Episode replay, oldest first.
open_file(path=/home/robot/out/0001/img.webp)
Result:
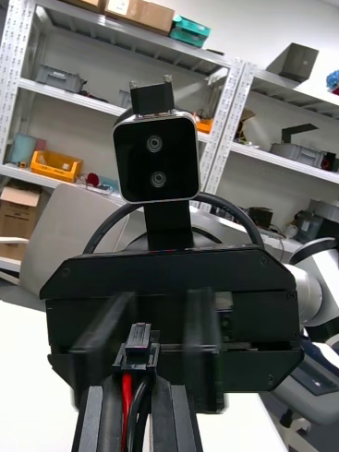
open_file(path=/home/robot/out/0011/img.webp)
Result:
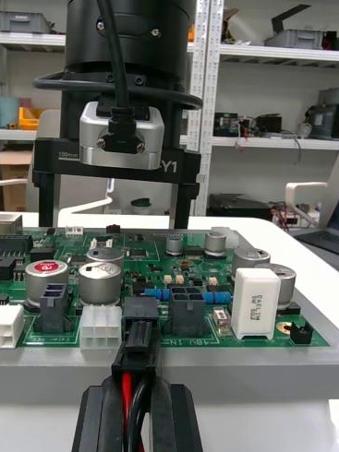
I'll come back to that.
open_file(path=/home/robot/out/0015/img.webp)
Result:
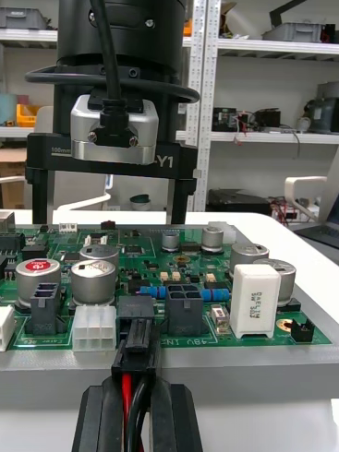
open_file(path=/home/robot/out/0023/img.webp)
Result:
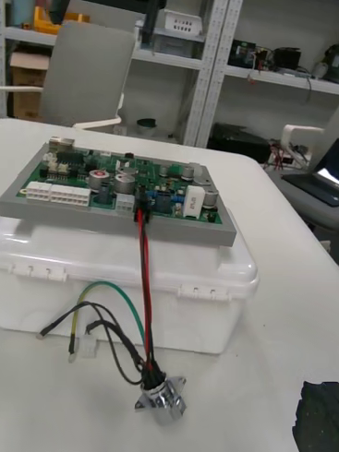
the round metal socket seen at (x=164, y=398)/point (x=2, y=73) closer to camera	The round metal socket seen at (x=164, y=398)
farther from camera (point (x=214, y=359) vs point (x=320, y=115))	Point (x=320, y=115)
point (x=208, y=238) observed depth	0.30 m
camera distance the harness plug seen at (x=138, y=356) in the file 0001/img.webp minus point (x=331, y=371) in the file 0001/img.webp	-1.50 m
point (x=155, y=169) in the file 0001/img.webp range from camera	0.19 m
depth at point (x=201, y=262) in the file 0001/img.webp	0.17 m
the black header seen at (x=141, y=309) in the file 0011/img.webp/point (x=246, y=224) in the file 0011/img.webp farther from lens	Point (x=246, y=224) in the file 0011/img.webp
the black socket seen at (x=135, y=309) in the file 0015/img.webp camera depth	0.13 m
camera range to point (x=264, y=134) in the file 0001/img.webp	2.88 m
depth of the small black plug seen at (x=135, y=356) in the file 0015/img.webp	0.11 m
